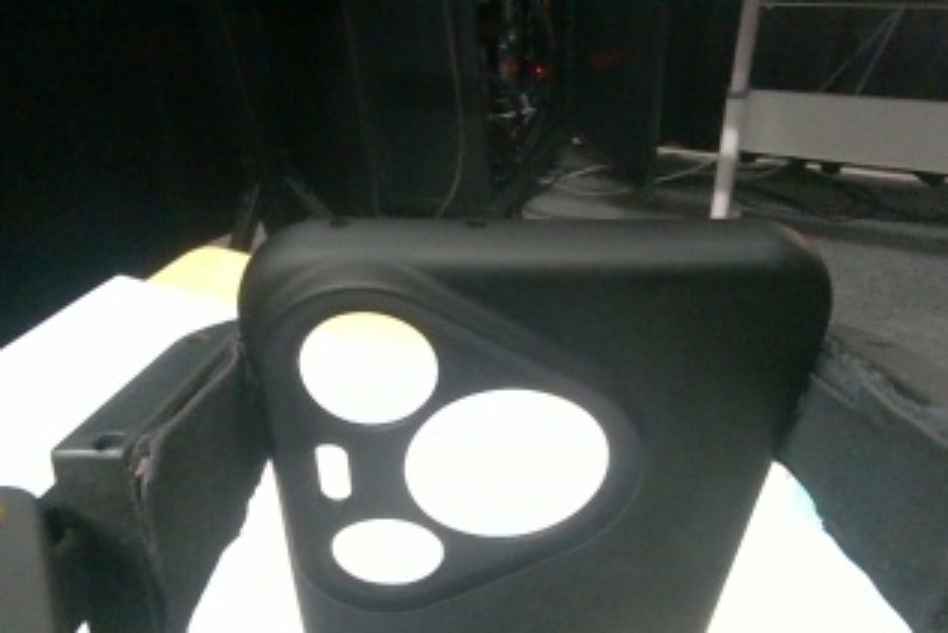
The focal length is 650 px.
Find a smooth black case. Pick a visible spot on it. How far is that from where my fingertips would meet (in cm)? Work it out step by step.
Where the fingertips would meet: pixel (509, 357), depth ≈ 11.2 cm
Smooth black case: pixel (652, 319), depth ≈ 8.0 cm
Ahead = object depth - fingertip depth = 8.0 - 11.2 = -3.2 cm
Right of the fingertips ≈ 1.5 cm
Down from the fingertips ≈ -0.7 cm
Total distance = √(ahead² + right² + down²) = √((-3.2)² + 1.5² + (-0.7)²) = 3.6 cm
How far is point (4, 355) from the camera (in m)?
0.527
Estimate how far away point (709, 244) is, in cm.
8.0
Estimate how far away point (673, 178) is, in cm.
197.5
